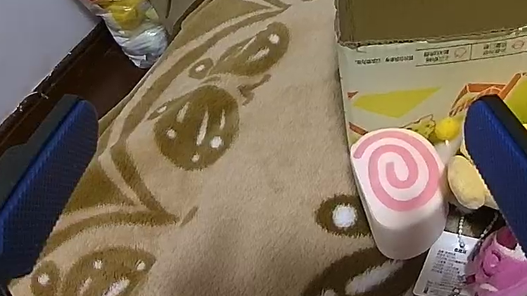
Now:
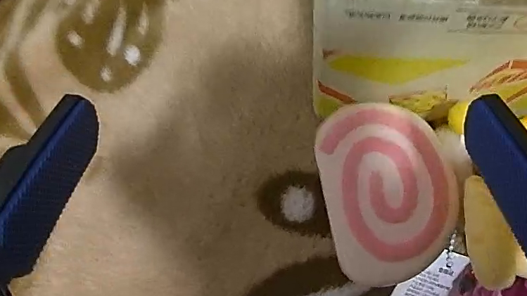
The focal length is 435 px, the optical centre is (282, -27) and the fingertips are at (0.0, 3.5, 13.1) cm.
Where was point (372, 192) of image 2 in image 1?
[388, 173]
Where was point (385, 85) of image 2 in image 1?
[393, 119]
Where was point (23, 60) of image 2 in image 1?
[128, 149]
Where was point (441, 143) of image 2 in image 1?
[432, 145]
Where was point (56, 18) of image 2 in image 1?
[153, 122]
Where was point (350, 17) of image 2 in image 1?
[358, 65]
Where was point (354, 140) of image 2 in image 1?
[374, 147]
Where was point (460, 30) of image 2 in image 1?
[424, 65]
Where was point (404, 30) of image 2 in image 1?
[392, 70]
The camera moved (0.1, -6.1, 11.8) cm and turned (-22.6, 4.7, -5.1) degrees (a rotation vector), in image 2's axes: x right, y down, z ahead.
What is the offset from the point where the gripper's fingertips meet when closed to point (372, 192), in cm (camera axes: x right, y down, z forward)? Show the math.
Match in image 1: (388, 173)
Lens distortion: large, but it mostly cancels out here
Corrected for the turn = (388, 173) rotated by (22.6, -4.7, 5.1) degrees = (334, -6)
Parallax in y = -6 - 192 = -198 px
Pixels from centre = -6 - (-27) = 21 px
Depth = (focal length × move down - pixels from centre × move ahead) / parallax = (435 × (-6.1) - 21 × 11.8) / (-198) = (-2653.5 - 247.8) / (-198) = -2901.3 / (-198) = 14.7 cm
Right of the camera ≈ 3.4 cm
Down from the camera ≈ 8.3 cm
Offset = (right, down, depth) - fingertips = (3.4, 8.3, 14.7) - (0.0, 3.5, 13.1) = (3.4, 4.8, 1.6) cm
Between the fingers? no
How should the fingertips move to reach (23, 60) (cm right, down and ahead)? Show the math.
Match in image 1: (128, 149)
Lens distortion: too large to triangulate
Depth ≈ 26.2 cm
Right of the camera ≈ -18.2 cm
Down from the camera ≈ 6.1 cm
Offset = (right, down, depth) - fingertips = (-18.2, 6.1, 26.2) - (0.0, 3.5, 13.1) = (-18.2, 2.6, 13.1) cm
Between the fingers? no
